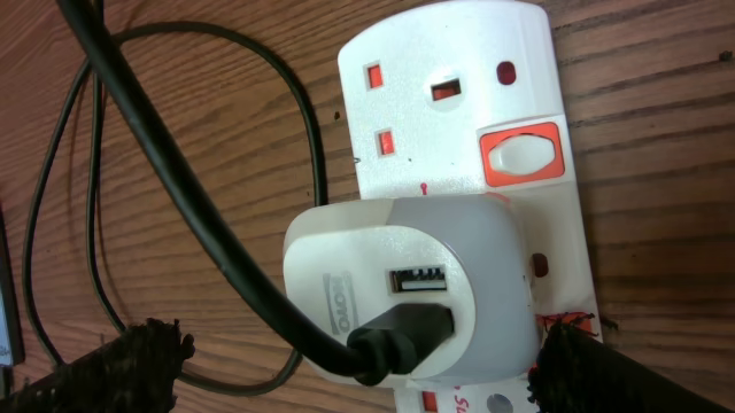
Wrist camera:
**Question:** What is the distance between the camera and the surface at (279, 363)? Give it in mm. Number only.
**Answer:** 186

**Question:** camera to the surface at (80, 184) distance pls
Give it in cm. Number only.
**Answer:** 26.0

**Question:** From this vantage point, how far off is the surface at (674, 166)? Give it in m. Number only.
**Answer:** 0.107

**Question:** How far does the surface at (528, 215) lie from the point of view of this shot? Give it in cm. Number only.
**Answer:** 10.4

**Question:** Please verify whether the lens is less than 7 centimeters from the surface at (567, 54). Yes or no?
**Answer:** no

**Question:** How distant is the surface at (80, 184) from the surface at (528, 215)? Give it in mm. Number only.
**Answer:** 292

